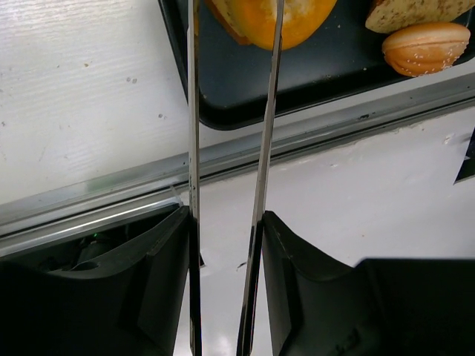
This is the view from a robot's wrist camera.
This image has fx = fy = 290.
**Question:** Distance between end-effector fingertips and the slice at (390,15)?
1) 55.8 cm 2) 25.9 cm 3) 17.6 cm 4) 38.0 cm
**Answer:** 2)

